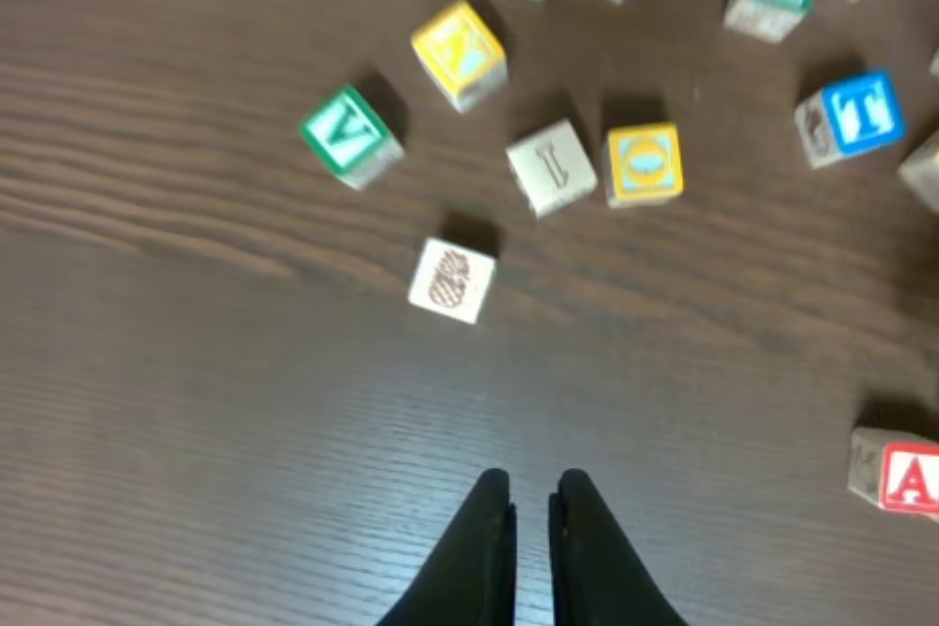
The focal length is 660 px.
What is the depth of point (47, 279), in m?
0.311
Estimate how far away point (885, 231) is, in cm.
31.2
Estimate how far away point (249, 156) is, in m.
0.313
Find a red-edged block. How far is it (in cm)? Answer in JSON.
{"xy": [915, 463], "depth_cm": 28.0}
